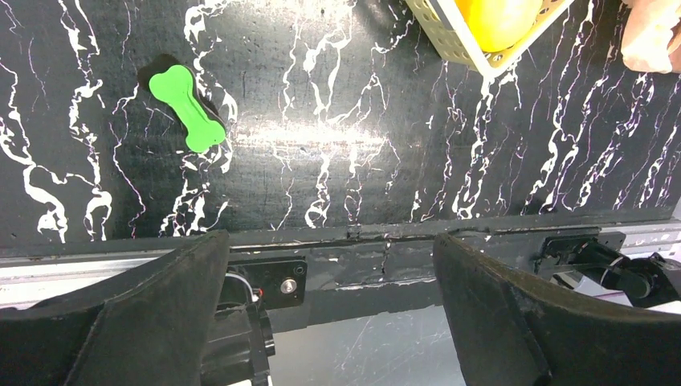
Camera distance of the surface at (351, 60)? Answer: 34.9 cm.
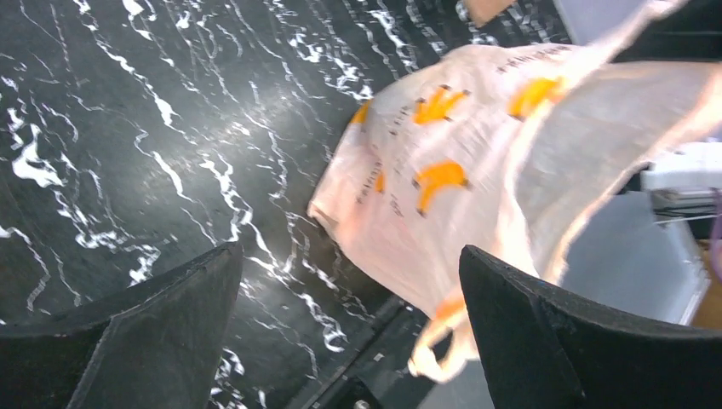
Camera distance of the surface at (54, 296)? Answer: 33.3 cm.
